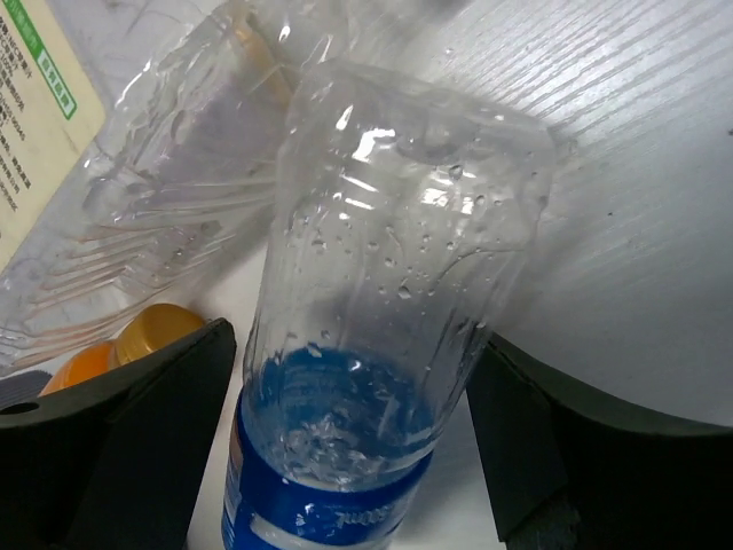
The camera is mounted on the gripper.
<question>closest to cam between pixel (x=63, y=77) and pixel (x=199, y=405)?</question>
<answer>pixel (x=63, y=77)</answer>
<question>the camera and pixel (x=338, y=122) more than 72 millimetres apart? True or false?</question>
<answer>true</answer>
<question>Roughly how far is pixel (x=63, y=77) from pixel (x=701, y=80) in the actual scene?</question>
<answer>My estimate is 145 millimetres.</answer>
